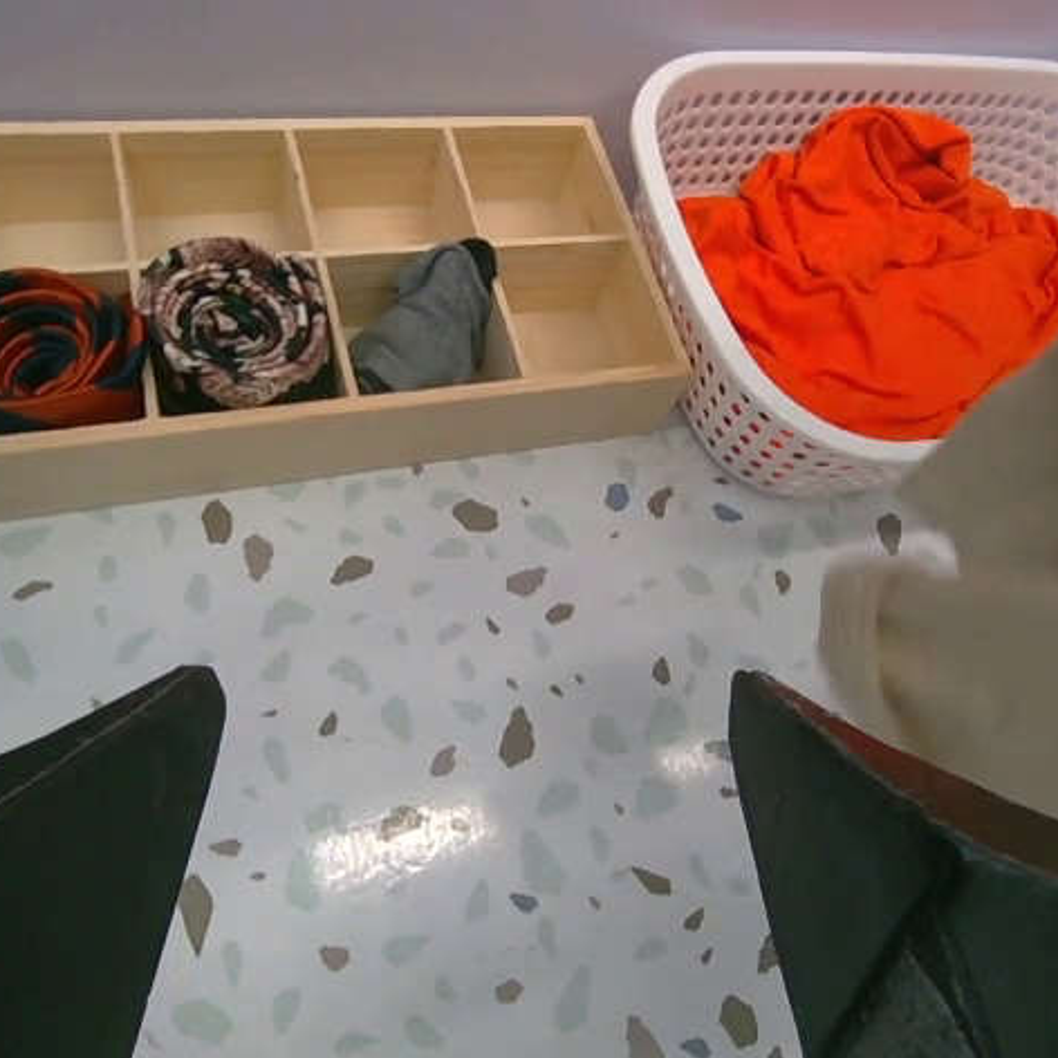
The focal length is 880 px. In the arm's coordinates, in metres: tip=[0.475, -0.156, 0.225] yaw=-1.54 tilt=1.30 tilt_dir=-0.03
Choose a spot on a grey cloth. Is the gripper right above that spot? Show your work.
Grey cloth: at (424, 346)
Where the gripper would land: (381, 845)
Error right in the picture ≈ 0.003 m
Error up in the picture ≈ 0.199 m
Picture right, in the arm's axes = (cos(yaw), sin(yaw)) = (cos(-1.54), sin(-1.54)) = (0.031, -1.000)
Picture up, in the arm's axes = (-sin(yaw), cos(yaw)) = (1.000, 0.031)
Move = error right × picture right + error up × picture up = 0.003 × (0.031, -1.000) + 0.199 × (1.000, 0.031) = (0.199, 0.003) m
Target = tip + move = (0.475, -0.156) + (0.199, 0.003) = (0.674, -0.153) m
Length of the move = √(0.199² + 0.003²) = 0.199 m
Lined up (within 0.02 m)? 0.199 ≥ 0.02, so no
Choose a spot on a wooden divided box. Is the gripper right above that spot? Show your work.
Wooden divided box: at (81, 200)
Where the gripper would land: (381, 845)
Error right in the picture ≈ -0.157 m
Error up in the picture ≈ 0.275 m
Picture right, in the arm's axes = (cos(yaw), sin(yaw)) = (cos(-1.54), sin(-1.54)) = (0.031, -1.000)
Picture up, in the arm's axes = (-sin(yaw), cos(yaw)) = (1.000, 0.031)
Move = error right × picture right + error up × picture up = -0.157 × (0.031, -1.000) + 0.275 × (1.000, 0.031) = (0.270, 0.166) m
Target = tip + move = (0.475, -0.156) + (0.270, 0.166) = (0.745, 0.010) m
Length of the move = √(0.270² + 0.166²) = 0.317 m
Lined up (within 0.02 m)? 0.317 ≥ 0.02, so no
